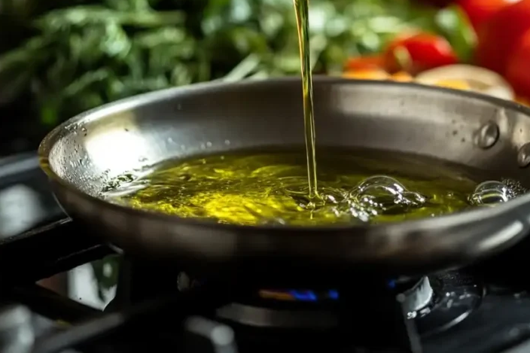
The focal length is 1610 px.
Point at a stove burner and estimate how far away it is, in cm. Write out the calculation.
Location: (342, 305)
Endpoints: (180, 288), (480, 297)
Size in the image = √((480 − 180)² + (297 − 288)²) = 300 px
True size ≈ 11.9 cm
Depth = focal length × true size / size in the image = 1610 × 11.9 / 300 = 63.9 cm
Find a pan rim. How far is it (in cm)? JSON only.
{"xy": [307, 229], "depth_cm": 58.4}
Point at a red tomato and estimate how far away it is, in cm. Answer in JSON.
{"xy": [525, 19], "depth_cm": 98.1}
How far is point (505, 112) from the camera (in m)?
0.727
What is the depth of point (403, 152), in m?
0.759
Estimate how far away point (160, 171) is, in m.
0.739
